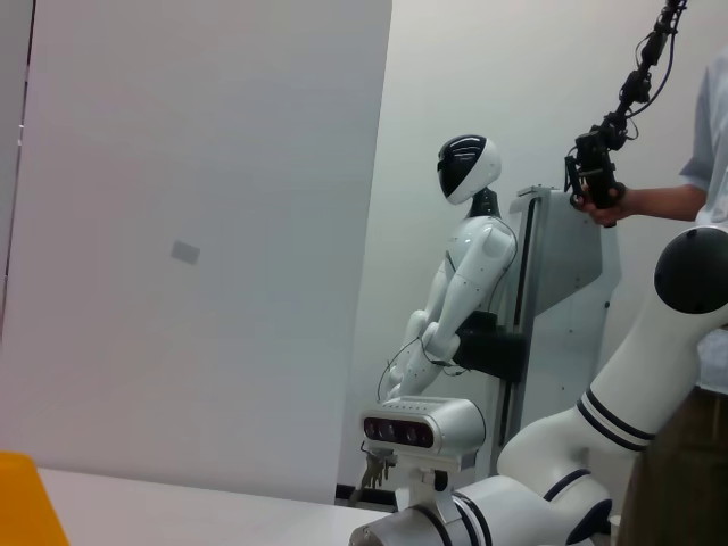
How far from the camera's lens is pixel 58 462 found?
2.622ft

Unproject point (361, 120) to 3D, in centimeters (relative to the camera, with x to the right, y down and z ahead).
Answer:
(0.5, -17.8, 78.9)

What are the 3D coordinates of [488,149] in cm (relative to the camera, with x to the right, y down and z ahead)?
(39.0, -37.4, 205.5)

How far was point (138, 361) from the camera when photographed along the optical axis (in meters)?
0.799

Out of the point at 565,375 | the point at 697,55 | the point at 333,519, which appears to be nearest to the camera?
the point at 333,519

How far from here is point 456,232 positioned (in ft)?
6.889

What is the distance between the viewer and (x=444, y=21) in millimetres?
2712

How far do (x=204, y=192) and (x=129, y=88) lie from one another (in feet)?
0.469

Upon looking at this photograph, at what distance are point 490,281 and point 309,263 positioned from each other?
1203mm

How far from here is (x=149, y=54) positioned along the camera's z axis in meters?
0.785

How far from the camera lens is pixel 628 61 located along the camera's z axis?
2731 mm

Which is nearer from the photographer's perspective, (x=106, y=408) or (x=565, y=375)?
(x=106, y=408)

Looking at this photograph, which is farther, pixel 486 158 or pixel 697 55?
pixel 697 55

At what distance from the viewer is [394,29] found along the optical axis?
2710mm

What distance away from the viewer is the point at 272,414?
2.628ft

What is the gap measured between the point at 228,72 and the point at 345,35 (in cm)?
13.8

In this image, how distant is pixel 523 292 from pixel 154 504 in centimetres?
149.6

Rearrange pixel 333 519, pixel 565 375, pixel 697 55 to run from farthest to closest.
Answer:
pixel 697 55, pixel 565 375, pixel 333 519

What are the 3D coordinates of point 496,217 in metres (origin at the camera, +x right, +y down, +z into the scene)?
(0.411, -0.171, 2.038)

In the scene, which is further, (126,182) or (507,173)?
(507,173)

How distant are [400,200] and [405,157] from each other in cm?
17.0

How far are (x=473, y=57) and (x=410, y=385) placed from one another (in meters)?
1.409

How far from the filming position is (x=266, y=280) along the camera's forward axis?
2.613 ft
